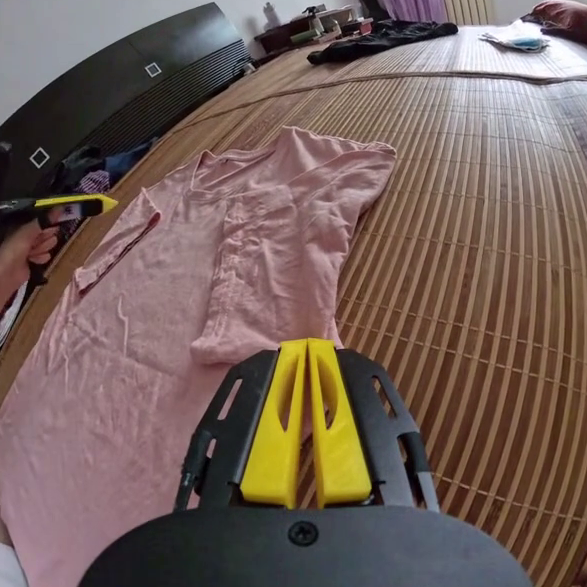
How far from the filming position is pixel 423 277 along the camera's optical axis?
0.349 m

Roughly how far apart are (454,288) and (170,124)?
273.8 centimetres

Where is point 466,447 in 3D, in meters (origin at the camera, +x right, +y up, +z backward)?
(0.173, -0.151, -0.223)

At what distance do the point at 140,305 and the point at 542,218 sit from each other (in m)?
0.763

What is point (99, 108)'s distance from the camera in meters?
1.733

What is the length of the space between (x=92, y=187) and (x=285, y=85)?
4.014 feet

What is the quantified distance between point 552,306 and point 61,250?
1879mm

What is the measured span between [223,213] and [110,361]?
0.410m

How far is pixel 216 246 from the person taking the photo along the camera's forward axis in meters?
0.565

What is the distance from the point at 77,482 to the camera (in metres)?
0.375

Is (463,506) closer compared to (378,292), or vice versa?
(463,506)

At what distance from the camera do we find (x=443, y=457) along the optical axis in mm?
227

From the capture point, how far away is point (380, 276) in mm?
377

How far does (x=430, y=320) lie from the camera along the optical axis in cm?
31.4

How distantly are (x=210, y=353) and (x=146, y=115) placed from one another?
2.597 m

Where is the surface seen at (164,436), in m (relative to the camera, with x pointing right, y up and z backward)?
(-0.196, -0.211, -0.366)

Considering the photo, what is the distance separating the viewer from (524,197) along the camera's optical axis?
0.346 metres

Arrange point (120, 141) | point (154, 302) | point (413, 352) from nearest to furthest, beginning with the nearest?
1. point (413, 352)
2. point (154, 302)
3. point (120, 141)

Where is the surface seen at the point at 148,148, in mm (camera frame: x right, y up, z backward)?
(-1012, 1022, -1697)

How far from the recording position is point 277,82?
1.328m

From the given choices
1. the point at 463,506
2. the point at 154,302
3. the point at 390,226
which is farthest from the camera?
the point at 154,302

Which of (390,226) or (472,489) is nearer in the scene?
(472,489)

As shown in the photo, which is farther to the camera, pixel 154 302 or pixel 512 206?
pixel 154 302
